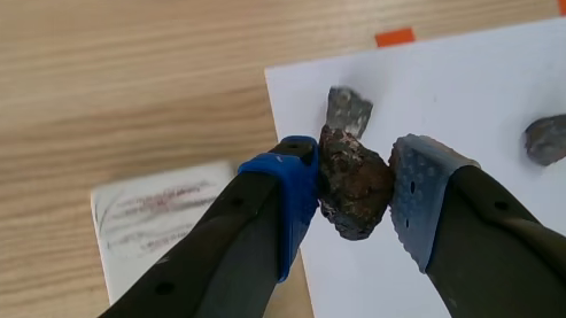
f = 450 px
- the dark stone at (355,179) - width: 2 centimetres
- the dark stone at (355,179) z-depth: 13 centimetres
